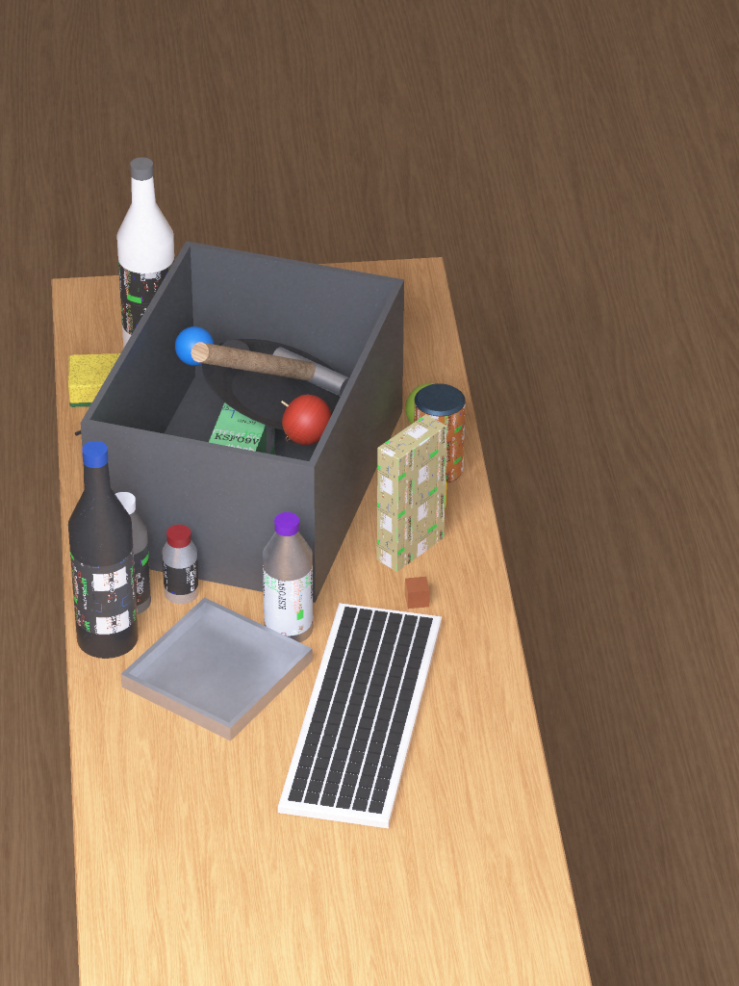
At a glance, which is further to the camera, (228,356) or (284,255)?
(284,255)

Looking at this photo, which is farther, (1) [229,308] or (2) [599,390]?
(2) [599,390]

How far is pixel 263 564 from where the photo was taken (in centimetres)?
375.8

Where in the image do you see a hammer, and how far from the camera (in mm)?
(271, 365), 3927 mm

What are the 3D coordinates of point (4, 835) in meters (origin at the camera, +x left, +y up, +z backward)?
(0.534, -0.500, -4.516)

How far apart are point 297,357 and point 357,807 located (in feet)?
2.383

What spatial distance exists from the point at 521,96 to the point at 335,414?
235.4cm

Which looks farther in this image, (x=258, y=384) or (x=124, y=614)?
(x=258, y=384)

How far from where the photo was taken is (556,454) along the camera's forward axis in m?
5.192

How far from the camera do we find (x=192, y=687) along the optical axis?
3.746m

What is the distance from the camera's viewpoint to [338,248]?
5.643 metres

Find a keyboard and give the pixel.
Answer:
(361, 716)

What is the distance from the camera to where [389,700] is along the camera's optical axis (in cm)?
371.1

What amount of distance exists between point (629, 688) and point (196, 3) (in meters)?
2.150

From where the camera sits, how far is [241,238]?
18.593ft

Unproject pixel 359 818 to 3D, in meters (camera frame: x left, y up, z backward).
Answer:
(0.012, -0.376, -3.569)

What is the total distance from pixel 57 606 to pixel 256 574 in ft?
3.580

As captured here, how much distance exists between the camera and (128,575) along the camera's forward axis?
3.726 metres

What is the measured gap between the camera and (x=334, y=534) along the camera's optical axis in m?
3.903
